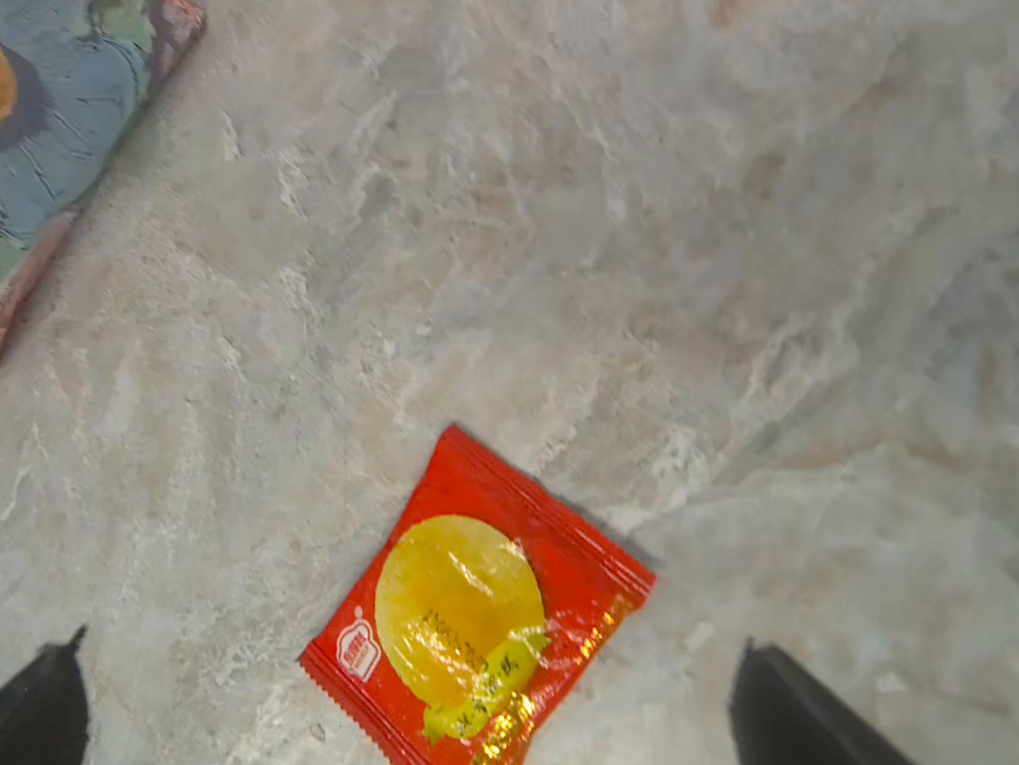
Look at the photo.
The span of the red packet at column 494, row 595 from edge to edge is 77 mm.
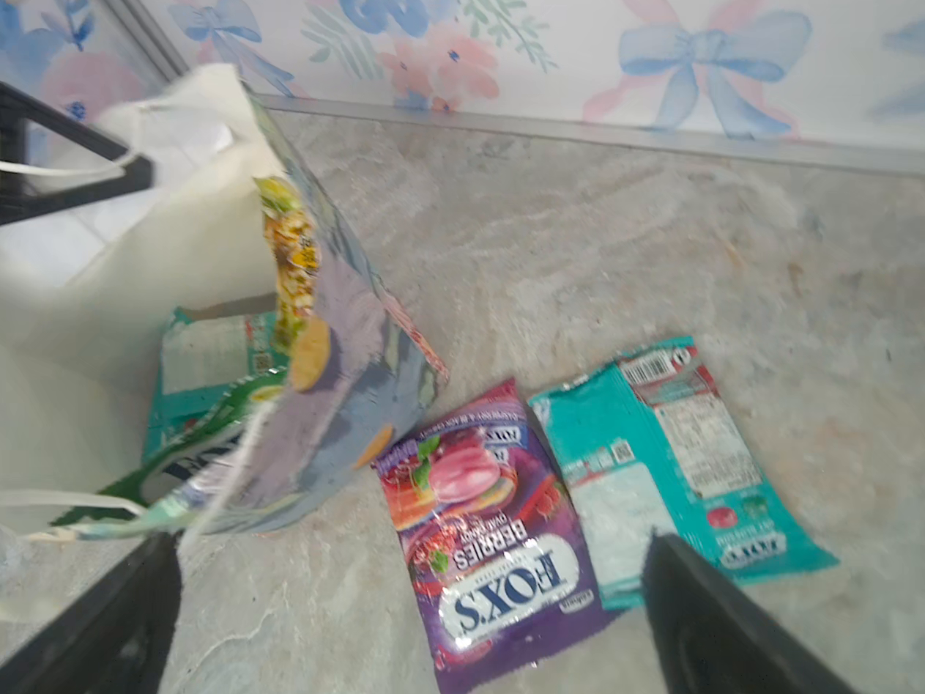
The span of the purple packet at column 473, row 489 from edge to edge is 122 mm.
